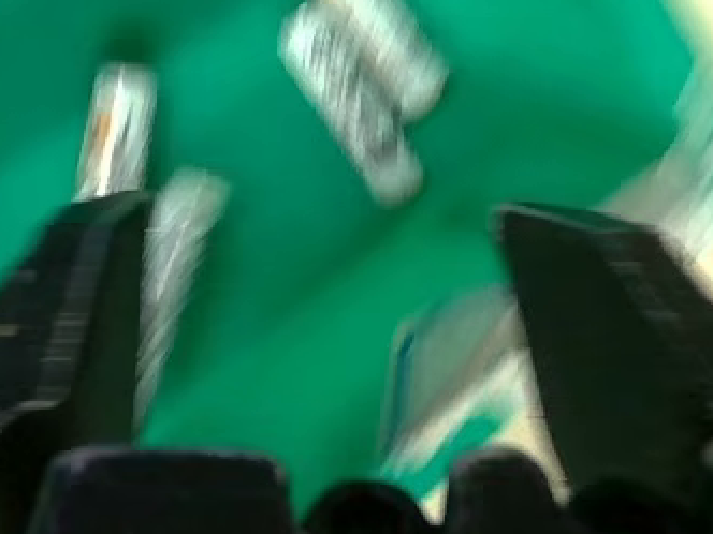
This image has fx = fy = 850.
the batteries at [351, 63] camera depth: 0.214 meters
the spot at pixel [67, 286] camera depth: 0.074 meters
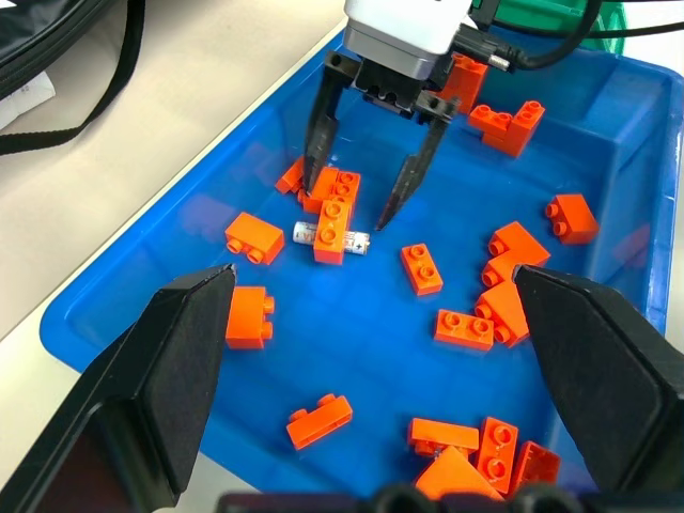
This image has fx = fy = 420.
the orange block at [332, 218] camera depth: 0.243 meters
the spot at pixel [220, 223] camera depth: 0.240 meters
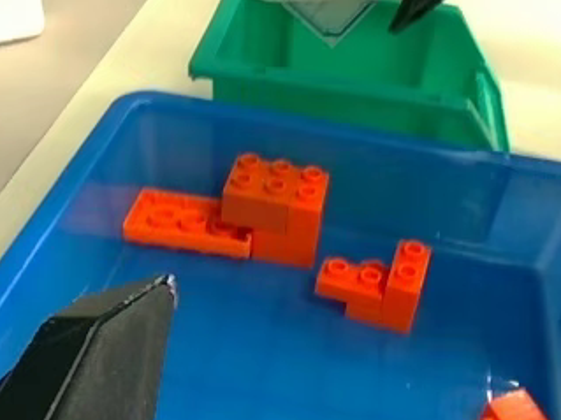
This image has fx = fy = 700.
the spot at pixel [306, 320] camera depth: 0.302 meters
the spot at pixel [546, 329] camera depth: 0.302 meters
